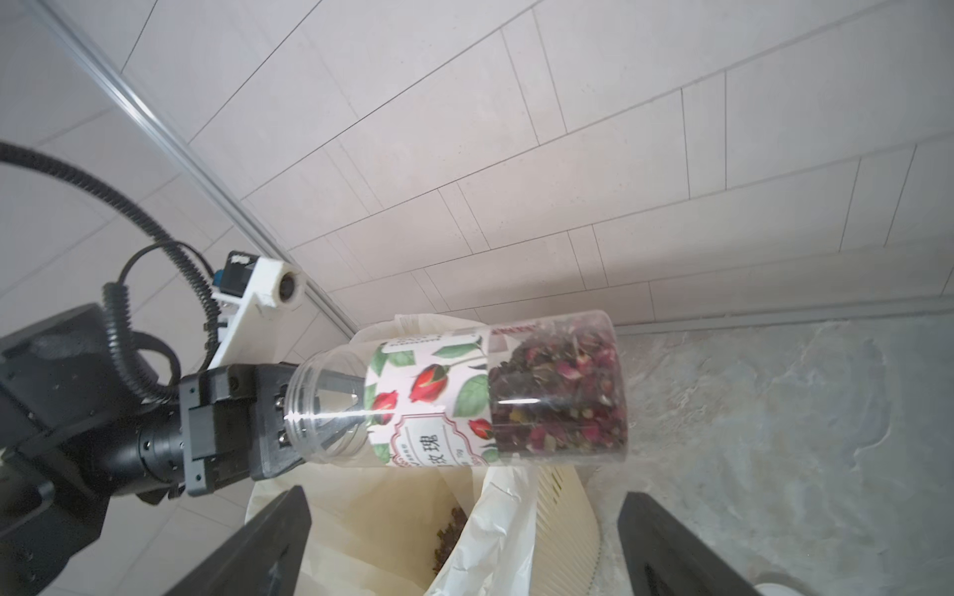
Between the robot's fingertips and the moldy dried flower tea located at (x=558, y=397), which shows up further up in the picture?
In the picture, the moldy dried flower tea located at (x=558, y=397) appears further up.
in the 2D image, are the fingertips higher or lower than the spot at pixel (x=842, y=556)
In the 2D image, the fingertips appear higher than the spot at pixel (x=842, y=556).
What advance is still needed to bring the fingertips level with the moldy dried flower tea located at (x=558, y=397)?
Looking down the gripper's axis, the fingertips are behind the moldy dried flower tea located at (x=558, y=397) by 4.1 cm.
